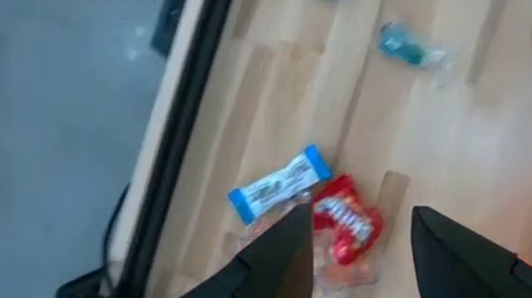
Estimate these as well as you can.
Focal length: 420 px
how far ahead of the gripper tips is the red packet seen at (346, 228) along its axis
Use centimetres. Answer in a sentence.
Answer:
Counting only the direction the gripper points, the red packet seen at (346, 228) is ahead of the jaw tips by 21.7cm.
vertical distance from gripper axis to the red packet seen at (346, 228) (gripper frame)? Use centimetres. Answer in a sentence.
Answer:
In the end effector frame, the vertical misalignment between the approach axis and the red packet seen at (346, 228) is 12.9cm down.
Which way must you shift to be aligned with the blue-and-white bar seen at (278, 184): left or right? Answer in a sentence.
Answer:
To line up with the blue-and-white bar seen at (278, 184), the gripper must shift left.
would 53cm of forward travel leave the gripper short of the blue-and-white bar seen at (278, 184)
Answer:
No.
